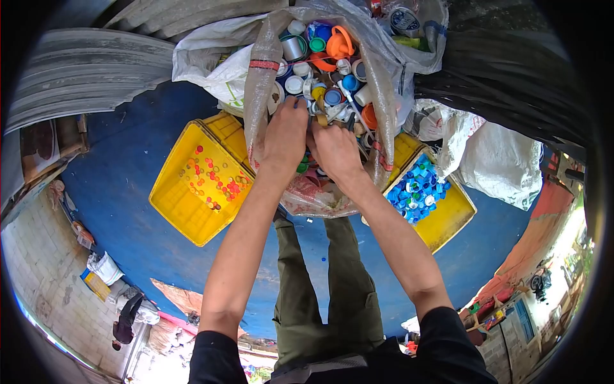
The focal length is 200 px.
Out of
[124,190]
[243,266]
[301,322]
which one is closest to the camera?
[243,266]

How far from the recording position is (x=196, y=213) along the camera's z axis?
3.663 feet

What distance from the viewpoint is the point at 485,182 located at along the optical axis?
460mm

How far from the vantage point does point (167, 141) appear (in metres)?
1.017

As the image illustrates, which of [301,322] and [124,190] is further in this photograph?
[124,190]

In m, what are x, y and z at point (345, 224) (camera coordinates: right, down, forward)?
(0.173, 0.122, 0.741)

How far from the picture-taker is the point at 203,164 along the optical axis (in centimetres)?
105.1

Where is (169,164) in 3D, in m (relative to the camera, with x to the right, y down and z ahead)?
(-0.605, -0.133, 0.752)

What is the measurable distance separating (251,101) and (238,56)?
0.158 meters

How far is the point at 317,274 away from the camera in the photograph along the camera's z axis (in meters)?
1.491

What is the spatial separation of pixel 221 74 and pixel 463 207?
1.294 metres

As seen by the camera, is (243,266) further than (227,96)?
No

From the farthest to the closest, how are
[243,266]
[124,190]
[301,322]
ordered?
[124,190] > [301,322] > [243,266]

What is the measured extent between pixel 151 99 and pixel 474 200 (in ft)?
7.550

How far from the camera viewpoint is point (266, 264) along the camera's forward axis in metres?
1.607

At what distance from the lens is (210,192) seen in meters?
1.159

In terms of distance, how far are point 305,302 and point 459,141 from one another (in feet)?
2.337

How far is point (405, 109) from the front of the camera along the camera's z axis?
49.3 centimetres

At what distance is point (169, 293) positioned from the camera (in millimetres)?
2303

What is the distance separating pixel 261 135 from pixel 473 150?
0.712m

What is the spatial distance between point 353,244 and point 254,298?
1814 mm

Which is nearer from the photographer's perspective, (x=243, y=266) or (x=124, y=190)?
(x=243, y=266)

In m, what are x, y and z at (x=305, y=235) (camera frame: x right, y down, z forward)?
(0.036, 0.289, 1.334)
